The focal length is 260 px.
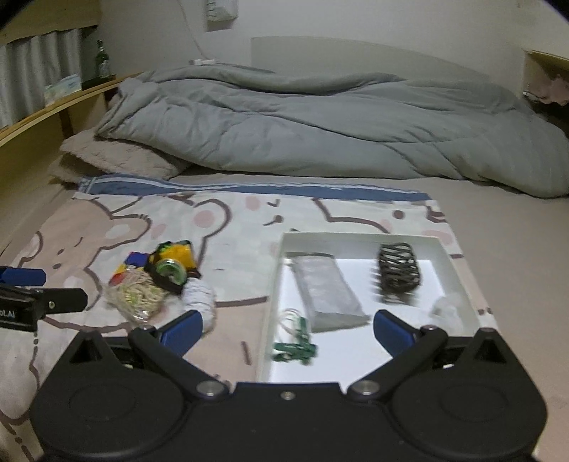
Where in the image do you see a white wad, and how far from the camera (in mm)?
[448,309], 305 mm

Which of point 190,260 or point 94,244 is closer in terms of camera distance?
point 190,260

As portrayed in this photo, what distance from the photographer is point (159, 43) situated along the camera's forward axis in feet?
2.85

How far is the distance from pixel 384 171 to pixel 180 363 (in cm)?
70.8

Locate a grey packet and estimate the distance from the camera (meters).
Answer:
(325, 291), 0.357 meters

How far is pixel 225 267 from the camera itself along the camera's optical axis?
42.8 centimetres

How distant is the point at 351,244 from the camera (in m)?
0.42

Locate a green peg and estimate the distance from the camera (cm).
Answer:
(293, 349), 29.3 cm

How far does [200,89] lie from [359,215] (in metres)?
0.67

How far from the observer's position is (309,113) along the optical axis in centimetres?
68.8

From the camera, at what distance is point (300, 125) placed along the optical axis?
0.68 metres

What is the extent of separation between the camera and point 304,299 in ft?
1.19

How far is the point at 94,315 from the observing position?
334 mm

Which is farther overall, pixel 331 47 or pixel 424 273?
pixel 331 47

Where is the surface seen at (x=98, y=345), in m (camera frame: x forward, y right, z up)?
(0.063, -0.061, -0.031)

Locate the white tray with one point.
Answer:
(419, 320)

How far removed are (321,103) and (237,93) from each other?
0.29m

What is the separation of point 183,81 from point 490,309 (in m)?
1.06

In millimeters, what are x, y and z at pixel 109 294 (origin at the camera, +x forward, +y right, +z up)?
(342, -284, -74)

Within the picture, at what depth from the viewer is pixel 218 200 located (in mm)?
534

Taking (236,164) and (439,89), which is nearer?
(236,164)
